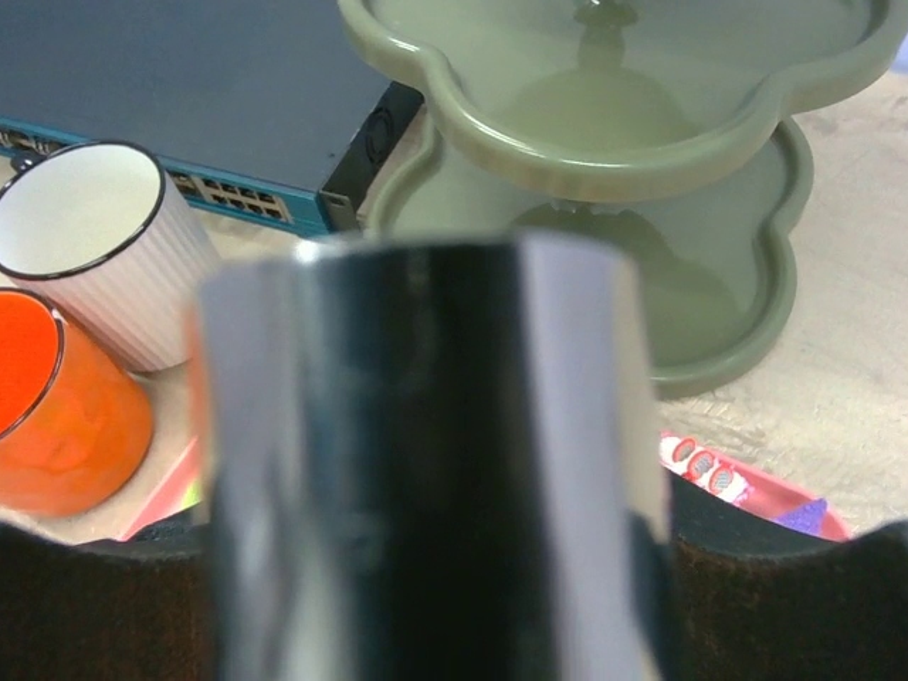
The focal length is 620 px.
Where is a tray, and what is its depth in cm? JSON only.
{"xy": [704, 240], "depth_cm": 36.2}
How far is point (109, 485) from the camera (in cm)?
30.7
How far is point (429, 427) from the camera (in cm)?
8.1
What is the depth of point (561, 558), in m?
0.080
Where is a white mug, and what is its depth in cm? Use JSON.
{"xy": [94, 237], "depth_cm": 29.9}
